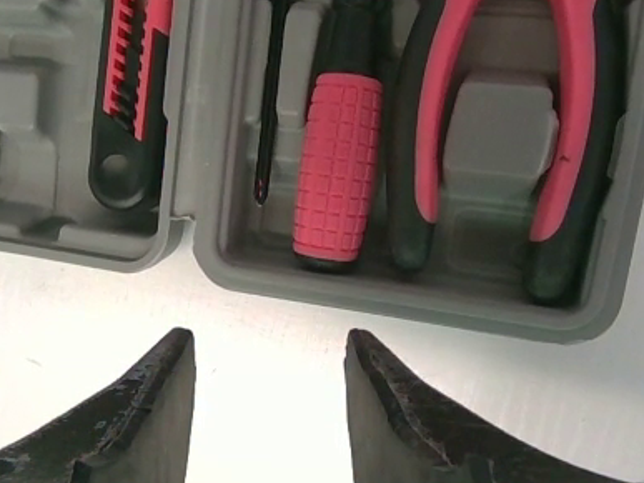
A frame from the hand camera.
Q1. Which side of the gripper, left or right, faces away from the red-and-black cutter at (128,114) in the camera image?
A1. right

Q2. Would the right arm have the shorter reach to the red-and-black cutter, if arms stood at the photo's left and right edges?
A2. no

